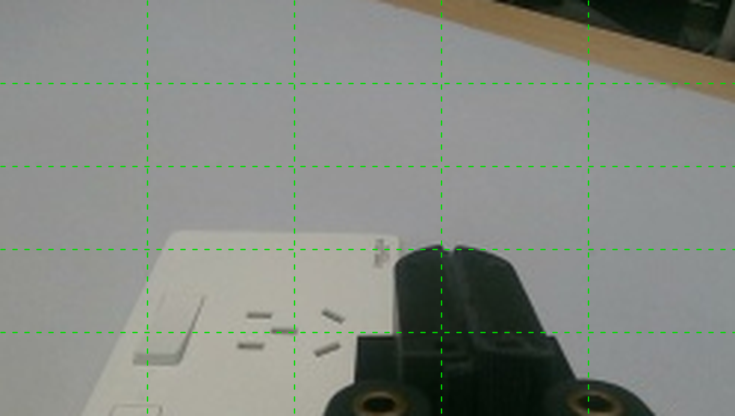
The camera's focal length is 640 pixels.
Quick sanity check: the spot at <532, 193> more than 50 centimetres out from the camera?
no
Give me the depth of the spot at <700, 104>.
37.3 centimetres
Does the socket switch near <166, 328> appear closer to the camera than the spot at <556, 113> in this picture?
yes
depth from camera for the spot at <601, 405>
7.0 centimetres
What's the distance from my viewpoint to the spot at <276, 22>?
46.7 centimetres
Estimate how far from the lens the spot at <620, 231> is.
28.2 centimetres
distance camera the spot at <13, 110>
37.0 centimetres
